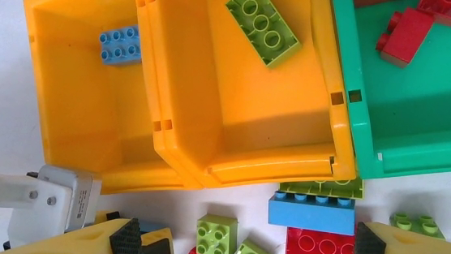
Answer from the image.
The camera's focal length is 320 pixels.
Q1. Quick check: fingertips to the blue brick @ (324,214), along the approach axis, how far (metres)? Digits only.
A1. 0.109

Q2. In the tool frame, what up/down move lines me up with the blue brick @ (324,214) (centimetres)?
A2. down 9.3

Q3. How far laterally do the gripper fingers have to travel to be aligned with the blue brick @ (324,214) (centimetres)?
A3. right 5.7

